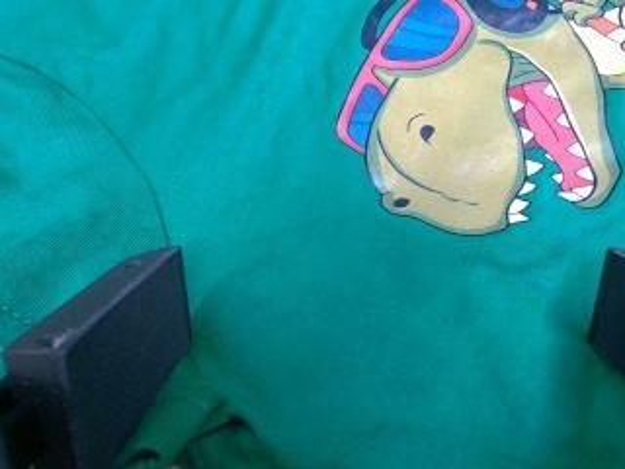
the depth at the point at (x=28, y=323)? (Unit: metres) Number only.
0.092
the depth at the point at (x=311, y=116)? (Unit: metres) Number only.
0.112
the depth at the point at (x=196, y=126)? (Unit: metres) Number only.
0.113
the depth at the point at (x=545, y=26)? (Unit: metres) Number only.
0.136
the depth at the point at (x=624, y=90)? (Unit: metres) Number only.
0.120
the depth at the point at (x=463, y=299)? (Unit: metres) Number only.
0.086
